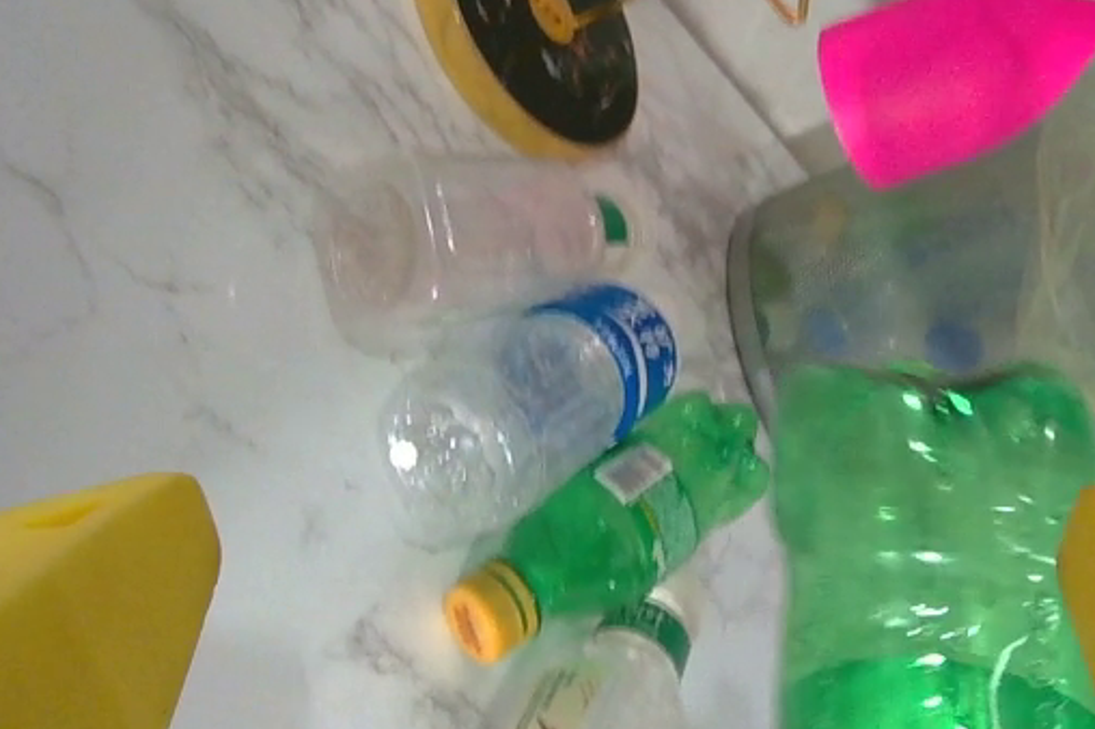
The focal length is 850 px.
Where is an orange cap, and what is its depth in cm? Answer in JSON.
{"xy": [494, 611], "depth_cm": 28.9}
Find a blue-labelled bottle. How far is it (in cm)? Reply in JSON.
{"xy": [535, 406], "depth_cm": 28.7}
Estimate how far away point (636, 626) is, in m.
0.336
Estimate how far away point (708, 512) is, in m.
0.350
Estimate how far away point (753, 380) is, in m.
0.542
